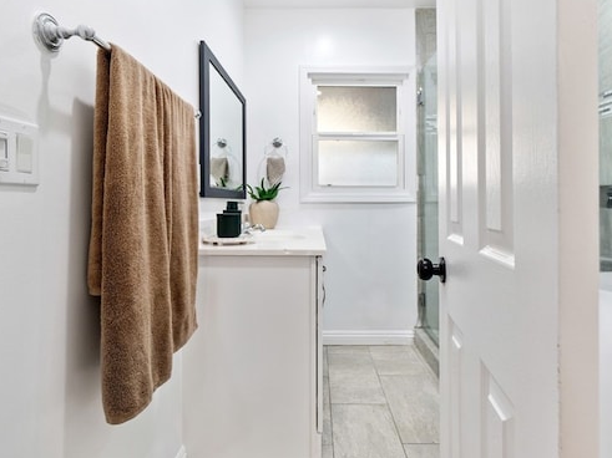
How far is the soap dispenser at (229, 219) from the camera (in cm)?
161.0
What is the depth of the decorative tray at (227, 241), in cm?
151.0
